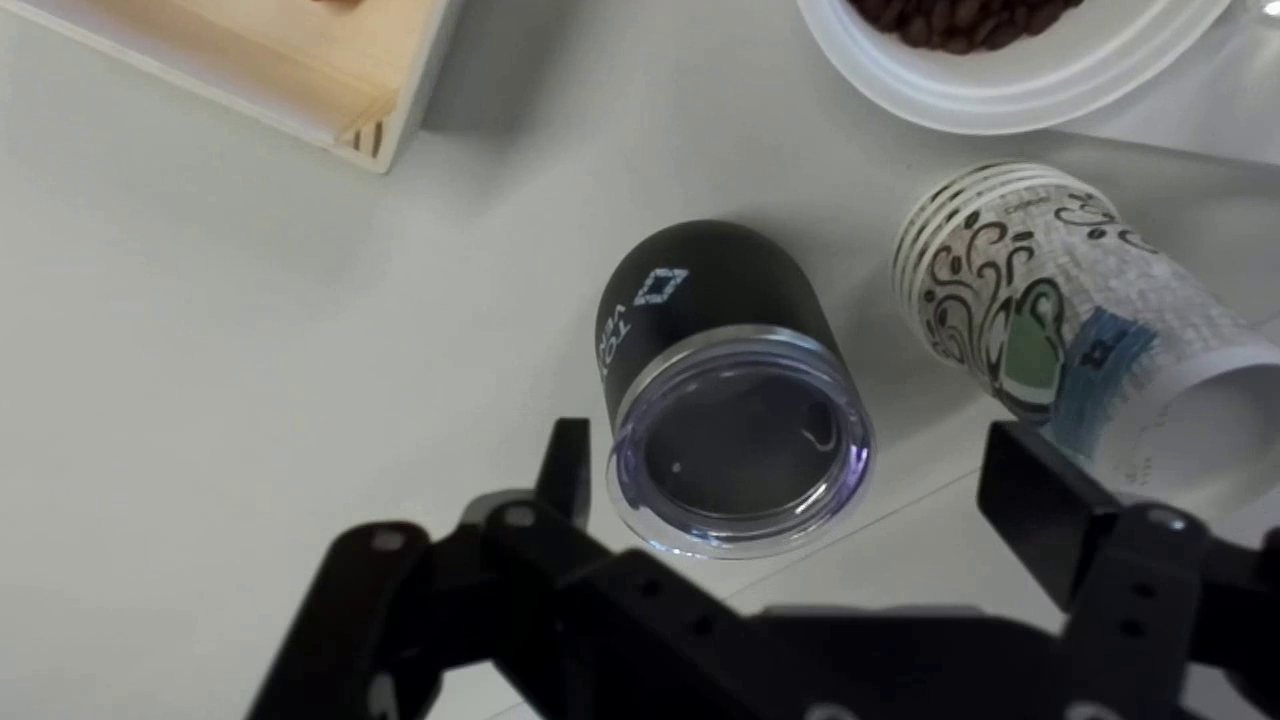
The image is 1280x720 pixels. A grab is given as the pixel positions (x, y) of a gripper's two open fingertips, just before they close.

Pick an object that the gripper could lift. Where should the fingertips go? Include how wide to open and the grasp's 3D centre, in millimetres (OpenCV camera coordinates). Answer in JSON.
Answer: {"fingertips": [[583, 405], [842, 326]], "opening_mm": 90, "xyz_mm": [22, 1, 244]}

